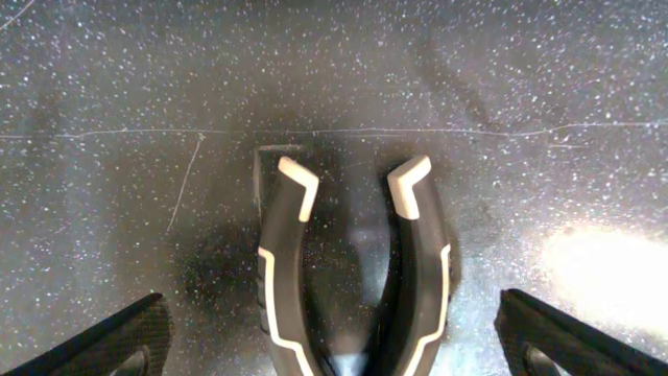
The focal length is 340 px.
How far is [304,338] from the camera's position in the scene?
9.5cm

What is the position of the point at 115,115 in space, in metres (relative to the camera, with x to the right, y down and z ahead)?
(-0.062, -0.022, 0.099)

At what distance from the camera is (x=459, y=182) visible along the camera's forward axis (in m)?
0.111

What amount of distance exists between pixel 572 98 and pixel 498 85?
2.7 centimetres

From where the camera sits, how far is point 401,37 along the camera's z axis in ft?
0.344

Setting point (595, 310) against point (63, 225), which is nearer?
point (63, 225)

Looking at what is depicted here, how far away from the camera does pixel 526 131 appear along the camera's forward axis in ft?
0.368

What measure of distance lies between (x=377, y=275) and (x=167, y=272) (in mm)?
66

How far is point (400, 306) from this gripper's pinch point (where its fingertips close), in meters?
0.025

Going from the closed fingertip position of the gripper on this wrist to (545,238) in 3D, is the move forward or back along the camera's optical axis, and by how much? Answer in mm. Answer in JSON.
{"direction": "forward", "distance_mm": 20}

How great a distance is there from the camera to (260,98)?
102mm

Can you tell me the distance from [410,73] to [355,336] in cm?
8.7

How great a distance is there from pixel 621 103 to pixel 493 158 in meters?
0.050

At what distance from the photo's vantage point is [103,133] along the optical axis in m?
0.099

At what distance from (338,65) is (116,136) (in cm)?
7.0

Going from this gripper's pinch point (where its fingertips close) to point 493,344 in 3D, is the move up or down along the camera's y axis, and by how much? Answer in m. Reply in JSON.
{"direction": "down", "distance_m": 0.019}

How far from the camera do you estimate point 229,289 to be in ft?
0.350

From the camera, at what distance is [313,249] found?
108 millimetres

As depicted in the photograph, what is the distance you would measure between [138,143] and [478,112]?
10.6cm

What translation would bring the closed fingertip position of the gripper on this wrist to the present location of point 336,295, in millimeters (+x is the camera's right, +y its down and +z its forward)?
(3, -1, 14)

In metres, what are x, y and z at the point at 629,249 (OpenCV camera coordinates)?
(0.109, 0.022, 0.120)

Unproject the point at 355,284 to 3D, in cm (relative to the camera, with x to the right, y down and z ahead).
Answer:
(0.9, 3.1, 11.1)

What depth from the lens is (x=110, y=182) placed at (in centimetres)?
10.0
